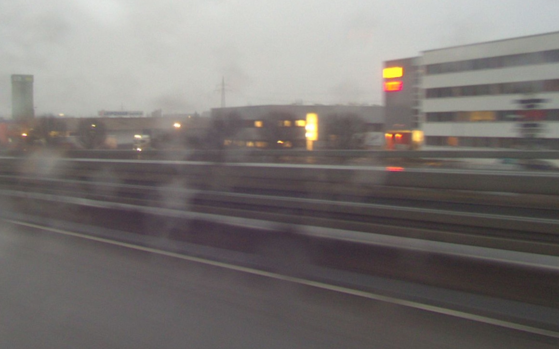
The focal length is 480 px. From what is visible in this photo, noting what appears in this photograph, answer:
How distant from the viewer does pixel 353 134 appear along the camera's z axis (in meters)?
51.7

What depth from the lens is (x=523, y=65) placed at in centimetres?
6242

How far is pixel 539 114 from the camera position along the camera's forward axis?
44727 millimetres

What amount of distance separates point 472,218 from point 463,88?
6730 centimetres

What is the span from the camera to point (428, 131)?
237 ft

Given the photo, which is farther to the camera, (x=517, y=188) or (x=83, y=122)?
(x=83, y=122)

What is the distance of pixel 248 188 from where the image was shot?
766 cm

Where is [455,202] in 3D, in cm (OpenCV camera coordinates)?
(204, 31, 614)

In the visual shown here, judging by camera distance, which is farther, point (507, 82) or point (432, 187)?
point (507, 82)

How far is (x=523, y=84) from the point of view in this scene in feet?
205

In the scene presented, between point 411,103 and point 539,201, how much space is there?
3029 inches

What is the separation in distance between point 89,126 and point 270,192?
72011mm

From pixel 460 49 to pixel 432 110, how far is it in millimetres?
8987

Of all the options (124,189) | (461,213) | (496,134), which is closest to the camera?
(461,213)

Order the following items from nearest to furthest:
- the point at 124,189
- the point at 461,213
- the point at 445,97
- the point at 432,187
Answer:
the point at 461,213
the point at 432,187
the point at 124,189
the point at 445,97

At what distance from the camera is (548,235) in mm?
4972

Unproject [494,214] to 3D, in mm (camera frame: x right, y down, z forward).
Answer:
(2123, 372, 5295)

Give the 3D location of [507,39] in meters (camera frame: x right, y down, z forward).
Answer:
(27.64, -16.32, 63.24)

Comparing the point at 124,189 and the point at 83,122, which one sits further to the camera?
the point at 83,122

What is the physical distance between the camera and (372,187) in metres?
6.17

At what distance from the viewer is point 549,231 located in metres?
4.99

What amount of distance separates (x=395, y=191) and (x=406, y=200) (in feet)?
1.44

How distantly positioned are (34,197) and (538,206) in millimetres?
9681
